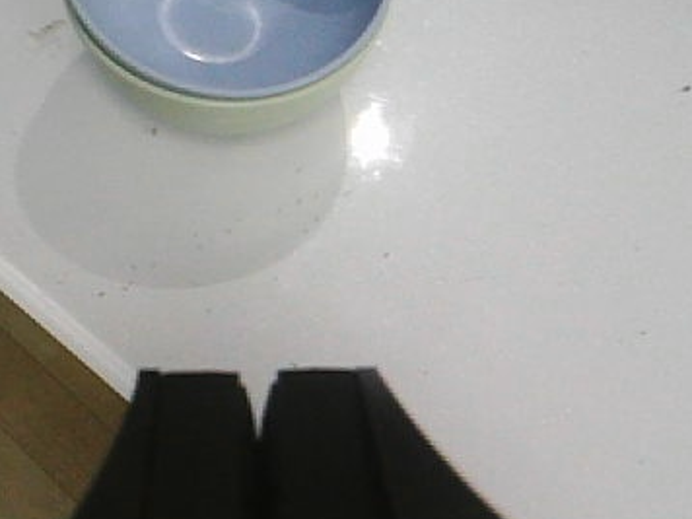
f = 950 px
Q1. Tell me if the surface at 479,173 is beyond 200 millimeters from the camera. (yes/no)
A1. yes

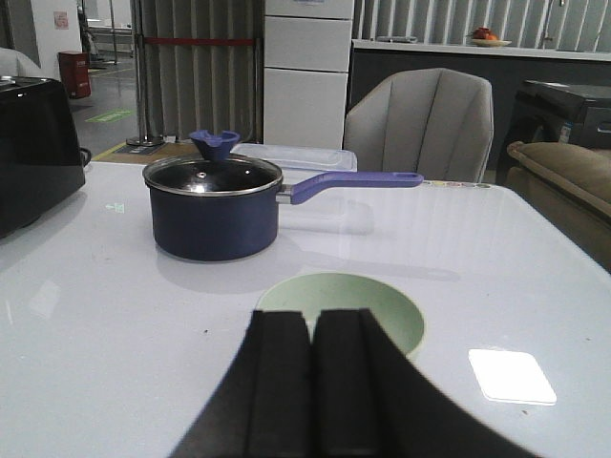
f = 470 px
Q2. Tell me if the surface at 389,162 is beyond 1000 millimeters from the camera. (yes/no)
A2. yes

